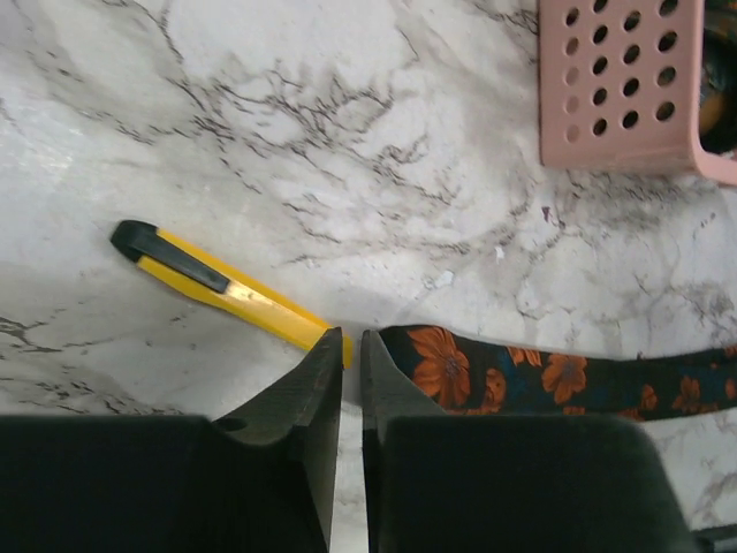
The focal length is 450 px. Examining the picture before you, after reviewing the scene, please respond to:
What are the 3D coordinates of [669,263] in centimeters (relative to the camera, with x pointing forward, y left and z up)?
(35.1, -23.3, 1.5)

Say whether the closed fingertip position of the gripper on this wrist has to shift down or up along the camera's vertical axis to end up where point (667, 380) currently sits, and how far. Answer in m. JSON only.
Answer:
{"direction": "down", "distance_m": 0.054}

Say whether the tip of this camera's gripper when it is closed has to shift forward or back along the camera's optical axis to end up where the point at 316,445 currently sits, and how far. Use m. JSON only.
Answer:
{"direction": "back", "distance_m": 0.056}

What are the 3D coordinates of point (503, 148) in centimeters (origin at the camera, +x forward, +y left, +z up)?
(24.4, -7.1, 7.3)

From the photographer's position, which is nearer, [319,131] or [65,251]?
[65,251]

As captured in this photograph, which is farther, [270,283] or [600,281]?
[600,281]

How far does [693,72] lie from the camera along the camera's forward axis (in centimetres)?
18.5

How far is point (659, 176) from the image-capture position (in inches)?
13.16

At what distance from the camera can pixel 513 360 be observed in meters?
0.239

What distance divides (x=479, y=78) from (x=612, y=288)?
6.81 inches

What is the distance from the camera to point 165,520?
1.38 inches

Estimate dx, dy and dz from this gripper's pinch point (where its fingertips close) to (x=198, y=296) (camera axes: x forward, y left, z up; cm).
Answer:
(0.7, 5.4, 1.4)

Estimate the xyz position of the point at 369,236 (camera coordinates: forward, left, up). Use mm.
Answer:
(202, 1, 20)

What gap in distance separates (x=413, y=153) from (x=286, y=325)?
0.101 meters

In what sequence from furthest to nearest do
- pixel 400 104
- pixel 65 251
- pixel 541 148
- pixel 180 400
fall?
pixel 541 148 → pixel 400 104 → pixel 180 400 → pixel 65 251

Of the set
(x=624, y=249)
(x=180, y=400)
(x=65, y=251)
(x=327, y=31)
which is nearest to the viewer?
(x=65, y=251)

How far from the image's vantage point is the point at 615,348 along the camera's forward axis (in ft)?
1.037

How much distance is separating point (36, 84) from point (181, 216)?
0.182 ft

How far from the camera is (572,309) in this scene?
0.938ft

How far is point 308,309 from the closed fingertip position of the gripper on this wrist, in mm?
44

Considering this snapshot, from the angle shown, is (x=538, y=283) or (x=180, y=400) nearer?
(x=180, y=400)

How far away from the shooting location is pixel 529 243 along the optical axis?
260mm

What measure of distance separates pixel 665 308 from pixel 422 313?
243mm

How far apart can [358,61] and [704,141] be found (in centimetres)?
19.6

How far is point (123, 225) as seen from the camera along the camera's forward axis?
0.143m

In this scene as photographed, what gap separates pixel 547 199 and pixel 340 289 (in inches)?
5.77

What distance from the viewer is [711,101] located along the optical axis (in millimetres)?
227
